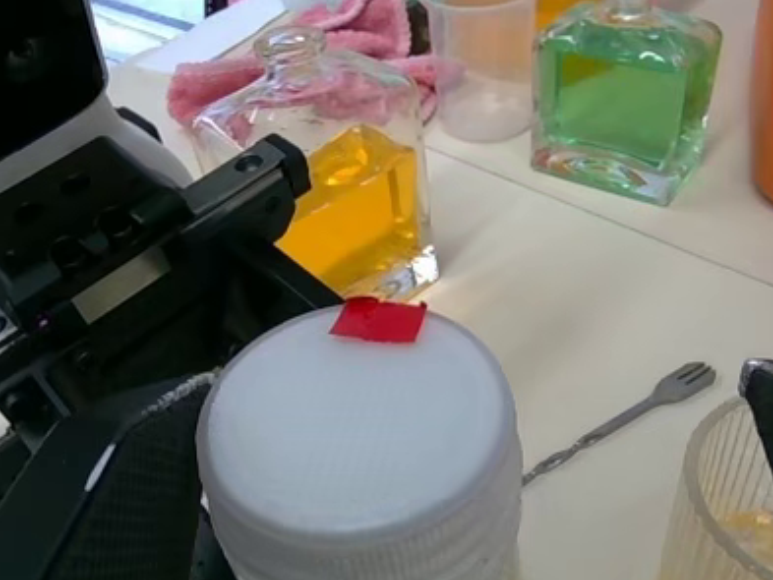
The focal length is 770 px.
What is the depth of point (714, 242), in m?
0.41
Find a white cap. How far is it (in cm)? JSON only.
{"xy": [362, 461], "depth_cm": 8.2}
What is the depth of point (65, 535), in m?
0.06
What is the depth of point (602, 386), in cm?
34.6
